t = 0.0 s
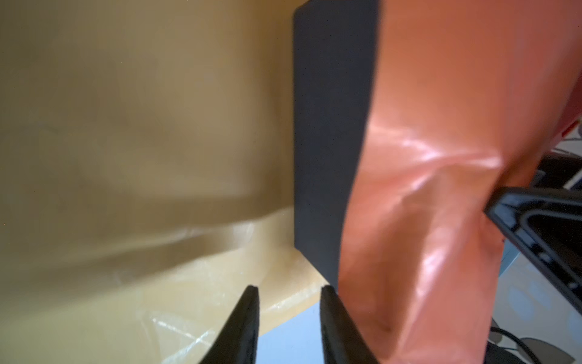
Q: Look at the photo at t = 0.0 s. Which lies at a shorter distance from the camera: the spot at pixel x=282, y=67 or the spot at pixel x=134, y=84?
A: The spot at pixel x=134, y=84
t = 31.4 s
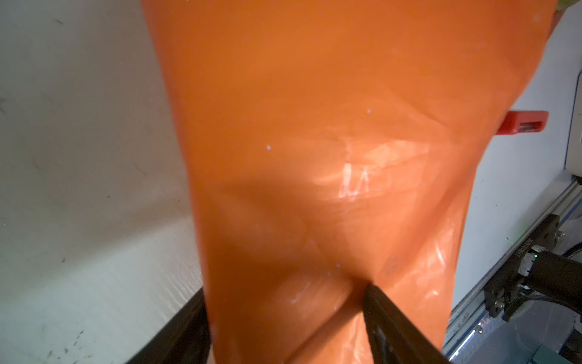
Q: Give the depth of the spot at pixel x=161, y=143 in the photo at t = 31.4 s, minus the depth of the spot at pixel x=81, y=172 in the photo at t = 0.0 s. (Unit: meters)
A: 0.039 m
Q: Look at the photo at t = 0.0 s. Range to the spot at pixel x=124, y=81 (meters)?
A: Roughly 0.073 m
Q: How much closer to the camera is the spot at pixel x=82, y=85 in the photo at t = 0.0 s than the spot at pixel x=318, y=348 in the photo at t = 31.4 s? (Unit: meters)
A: 0.023 m
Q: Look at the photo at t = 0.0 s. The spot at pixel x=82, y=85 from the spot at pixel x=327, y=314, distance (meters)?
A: Roughly 0.115 m
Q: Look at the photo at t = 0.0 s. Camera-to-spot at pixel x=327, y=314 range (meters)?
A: Roughly 0.078 m
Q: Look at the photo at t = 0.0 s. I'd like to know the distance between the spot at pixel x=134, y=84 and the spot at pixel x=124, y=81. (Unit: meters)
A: Roughly 0.003 m
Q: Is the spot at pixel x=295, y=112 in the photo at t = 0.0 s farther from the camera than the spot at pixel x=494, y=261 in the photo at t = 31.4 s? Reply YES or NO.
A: NO
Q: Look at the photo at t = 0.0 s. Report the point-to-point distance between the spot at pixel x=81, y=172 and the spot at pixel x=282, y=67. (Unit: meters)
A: Roughly 0.092 m
